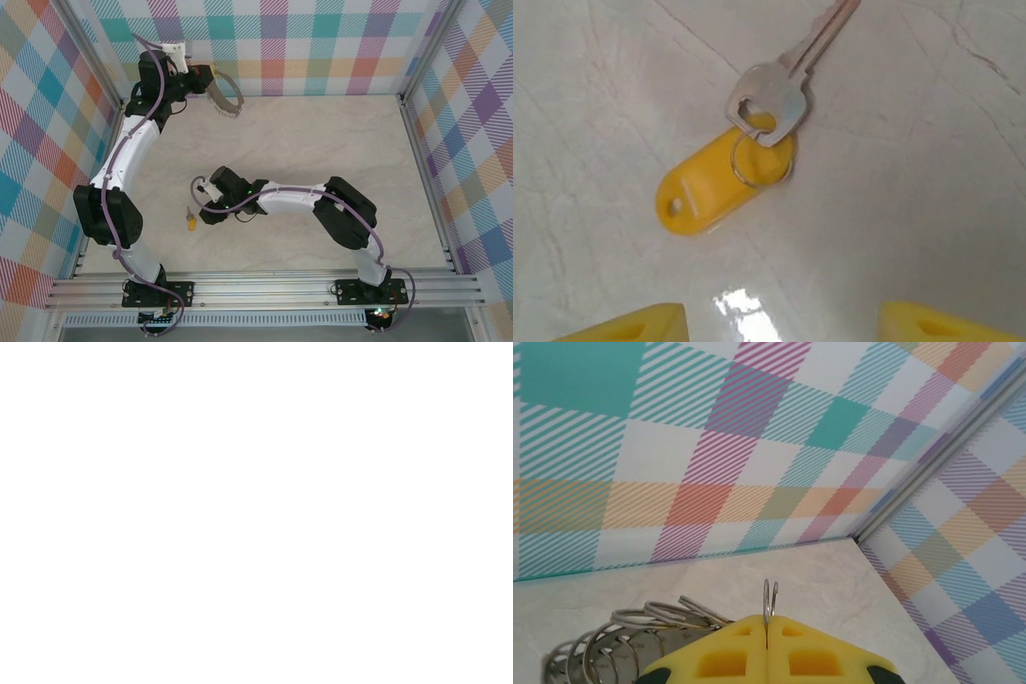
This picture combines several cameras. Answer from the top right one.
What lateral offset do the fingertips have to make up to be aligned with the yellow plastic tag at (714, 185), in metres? Roughly 0.019 m left for the yellow plastic tag at (714, 185).
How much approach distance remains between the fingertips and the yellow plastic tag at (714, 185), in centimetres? 6.7 cm or so.
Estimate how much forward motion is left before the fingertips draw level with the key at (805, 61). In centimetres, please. I'd say 8.2 cm.
